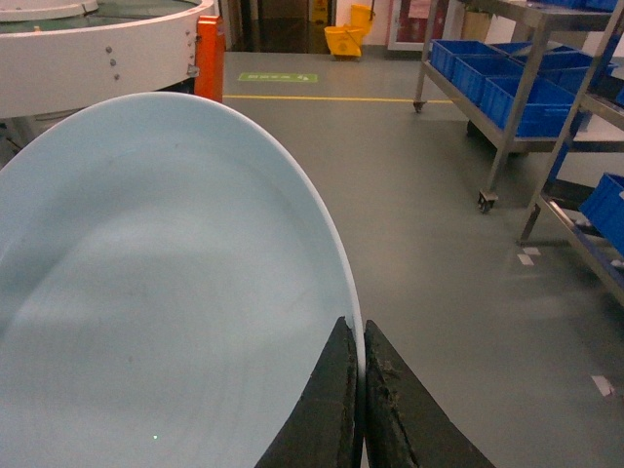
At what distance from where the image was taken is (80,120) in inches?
5.31

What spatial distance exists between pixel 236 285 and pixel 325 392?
0.201ft

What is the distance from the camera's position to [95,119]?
135mm

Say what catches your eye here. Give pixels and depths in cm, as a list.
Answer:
- blue tray (538, 107): 168.3 cm

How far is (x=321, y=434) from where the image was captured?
0.210 feet

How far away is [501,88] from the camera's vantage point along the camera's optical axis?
6.084ft

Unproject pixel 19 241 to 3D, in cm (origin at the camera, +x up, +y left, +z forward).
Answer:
(0.0, 11.2, 14.7)

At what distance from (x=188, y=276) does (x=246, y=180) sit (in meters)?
0.038

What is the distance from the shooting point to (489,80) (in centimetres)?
197.2

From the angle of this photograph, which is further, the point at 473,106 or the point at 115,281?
the point at 473,106

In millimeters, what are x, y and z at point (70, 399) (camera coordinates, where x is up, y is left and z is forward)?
(-53, 82, 130)

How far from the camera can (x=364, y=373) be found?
0.085 metres

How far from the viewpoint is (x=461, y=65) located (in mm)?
2272

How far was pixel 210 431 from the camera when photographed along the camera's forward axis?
0.374ft

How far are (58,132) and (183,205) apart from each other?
50mm

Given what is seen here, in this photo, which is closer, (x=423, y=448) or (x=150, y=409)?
(x=423, y=448)

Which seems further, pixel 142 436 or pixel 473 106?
pixel 473 106

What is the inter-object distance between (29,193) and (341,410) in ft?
0.467
